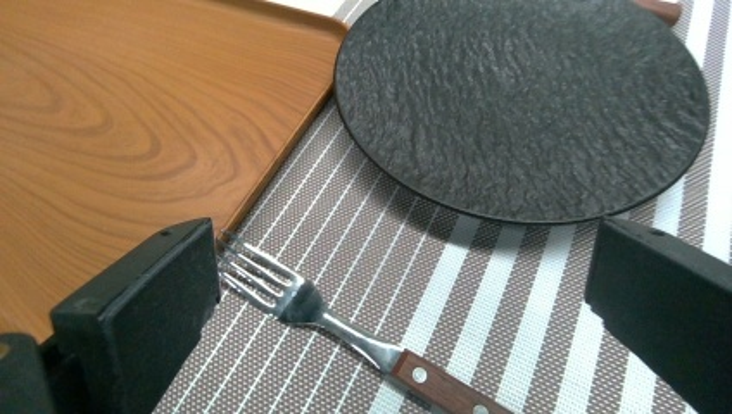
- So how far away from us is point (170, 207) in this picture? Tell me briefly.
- It's roughly 0.212 metres from the lens.
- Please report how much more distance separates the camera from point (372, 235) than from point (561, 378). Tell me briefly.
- Around 0.038 metres, I think.
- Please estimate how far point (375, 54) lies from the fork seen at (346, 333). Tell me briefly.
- They're about 0.172 metres apart.
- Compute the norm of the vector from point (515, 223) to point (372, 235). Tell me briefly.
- Best guess: 0.071 metres.
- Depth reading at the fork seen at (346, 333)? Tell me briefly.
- The camera is 0.173 metres from the fork seen at (346, 333).
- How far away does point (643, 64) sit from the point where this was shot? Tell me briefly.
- Somewhere near 0.223 metres.
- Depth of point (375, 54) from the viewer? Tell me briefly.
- Approximately 0.241 metres.
